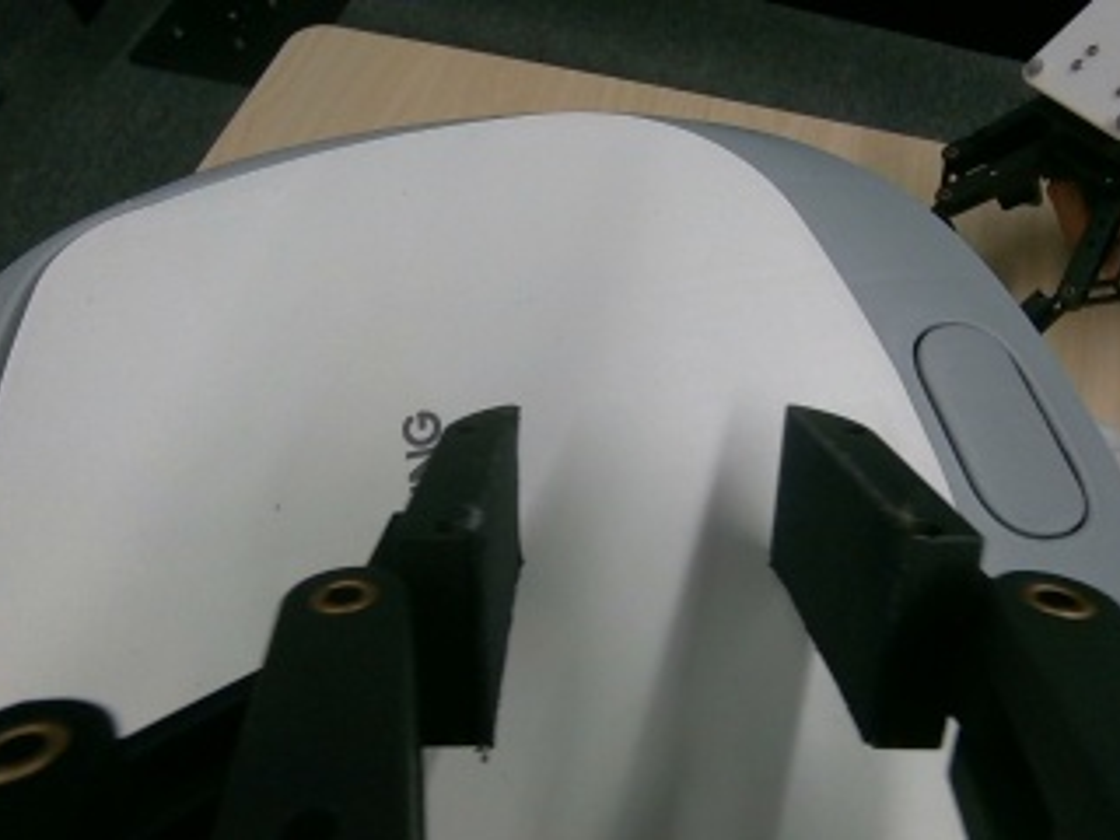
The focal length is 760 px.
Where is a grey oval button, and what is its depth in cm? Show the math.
Location: (999, 425)
Endpoints: (941, 327), (1055, 536)
Apparent size = sqrt((1055 - 941)**2 + (536 - 327)**2) = 238 px
Physical size ~ 4.1 cm
Depth = focal length * physical size / apparent size = 760 * 4.1 / 238 = 13.1 cm
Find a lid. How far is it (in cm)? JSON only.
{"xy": [278, 351], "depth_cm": 13.7}
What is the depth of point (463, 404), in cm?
13.1
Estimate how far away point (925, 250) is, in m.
0.150
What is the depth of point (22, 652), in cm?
11.3
